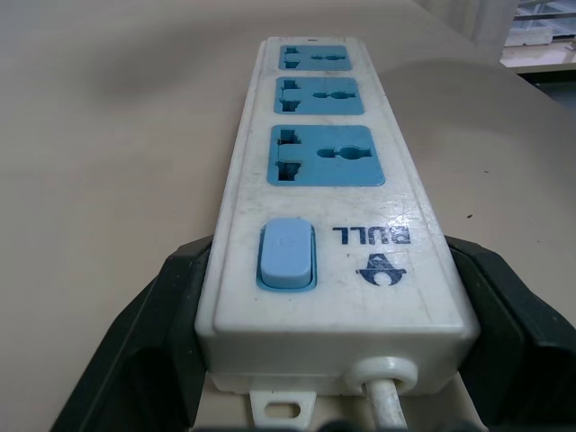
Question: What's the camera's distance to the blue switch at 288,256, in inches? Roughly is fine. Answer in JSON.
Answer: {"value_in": 3}

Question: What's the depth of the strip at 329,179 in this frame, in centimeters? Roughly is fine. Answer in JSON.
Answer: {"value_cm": 10}

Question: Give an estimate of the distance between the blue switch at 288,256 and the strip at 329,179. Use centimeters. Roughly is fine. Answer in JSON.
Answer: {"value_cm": 3}

